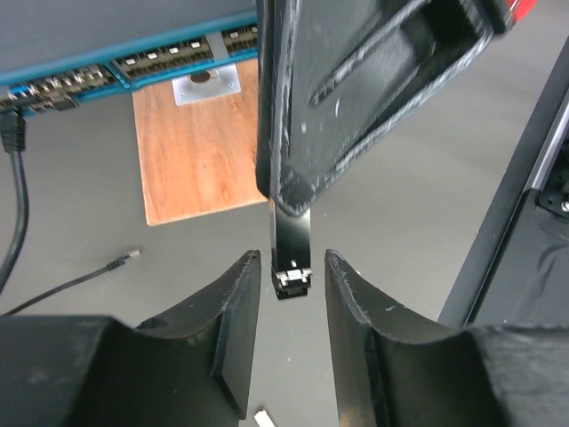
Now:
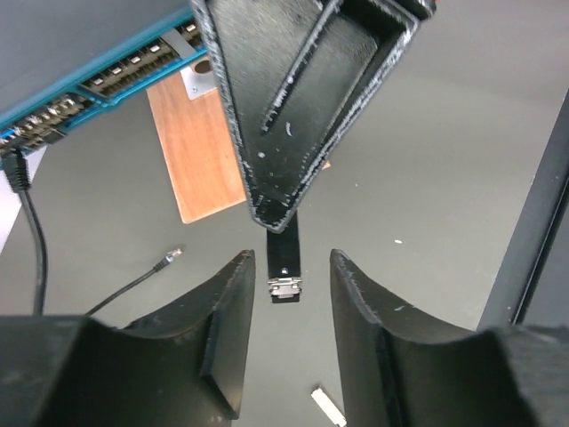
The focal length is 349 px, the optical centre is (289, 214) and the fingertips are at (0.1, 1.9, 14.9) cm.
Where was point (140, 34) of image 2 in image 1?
[190, 27]
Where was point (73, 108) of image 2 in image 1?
[98, 81]
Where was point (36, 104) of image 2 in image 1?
[62, 68]
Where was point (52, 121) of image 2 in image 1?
[71, 88]
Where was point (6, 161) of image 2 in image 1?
[5, 118]
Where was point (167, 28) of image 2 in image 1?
[215, 29]
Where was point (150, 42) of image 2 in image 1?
[194, 38]
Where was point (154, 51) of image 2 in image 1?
[194, 47]
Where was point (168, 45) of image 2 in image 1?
[208, 45]
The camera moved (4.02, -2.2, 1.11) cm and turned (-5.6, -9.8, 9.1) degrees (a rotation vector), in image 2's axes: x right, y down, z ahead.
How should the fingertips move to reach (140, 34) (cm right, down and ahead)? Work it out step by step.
In image 1: (190, 27)
Lens distortion: small
With the camera's turn undone = (190, 27) rotated by (5.6, 9.8, -9.1) degrees = (217, 4)
Shift in x = 217 - 140 = 77 px
Pixels from centre = 217 - 289 = -72 px
Depth = (focal length * move right - pixels from centre * move ahead) / shift = (349 * 4.02 - (-72) * 1.11) / 77 = (1402.98 - (-79.92)) / 77 = 1482.9 / 77 = 19.3 cm
Right of the camera = (x - centre x) * depth / focal length = (140 - 289) * 19.3 / 349 = -8.2 cm
Down from the camera = (y - centre y) * depth / focal length = (34 - 214) * 19.3 / 349 = -10.0 cm
Offset = (right, down, depth) - fingertips = (-8.2, -10.0, 19.3) - (0.1, 1.9, 14.9) = (-8.3, -11.9, 4.4) cm
Would closing now pinch that exact spot? no
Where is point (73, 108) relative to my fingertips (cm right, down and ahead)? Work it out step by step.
In image 1: (98, 81)
Lens distortion: small
With the camera's turn undone = (98, 81) rotated by (5.6, 9.8, -9.1) degrees = (144, 79)
Shift in x = 144 - 73 = 71 px
Pixels from centre = 144 - 289 = -145 px
Depth = (focal length * move right - pixels from centre * move ahead) / shift = (349 * 4.02 - (-145) * 1.11) / 71 = (1402.98 - (-160.95)) / 71 = 1563.93 / 71 = 22.0 cm
Right of the camera: about -13.8 cm
Down from the camera: about -6.7 cm
Offset = (right, down, depth) - fingertips = (-13.8, -6.7, 22.0) - (0.1, 1.9, 14.9) = (-13.9, -8.6, 7.1) cm
Would closing now pinch that exact spot? no
